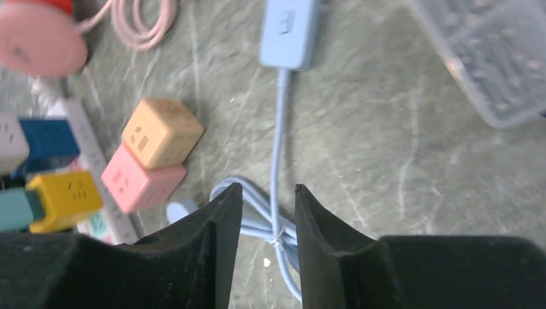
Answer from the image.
1. Camera view: the tan cube at [163, 130] left or right of the gripper? Tell me briefly.
Hmm, left.
2. The white power strip at [109, 226] closer than 10 cm to the fingertips? True or false?
false
3. fingertips to the pink plug cube at [141, 188] under 30 cm? True or false?
true
4. What is the remaining forward travel for the fingers to reach the tan cube at [163, 130]? No need to be exact. Tell me briefly.
Looks like 11 cm.
